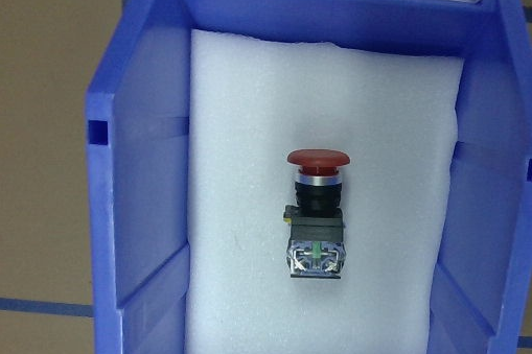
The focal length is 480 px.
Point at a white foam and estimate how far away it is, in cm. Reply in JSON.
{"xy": [275, 339], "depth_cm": 34.8}
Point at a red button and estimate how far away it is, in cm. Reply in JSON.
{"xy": [317, 162], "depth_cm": 28.4}
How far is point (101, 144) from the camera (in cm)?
20.8
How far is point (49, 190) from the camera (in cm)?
34.6
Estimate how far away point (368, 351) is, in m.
0.35
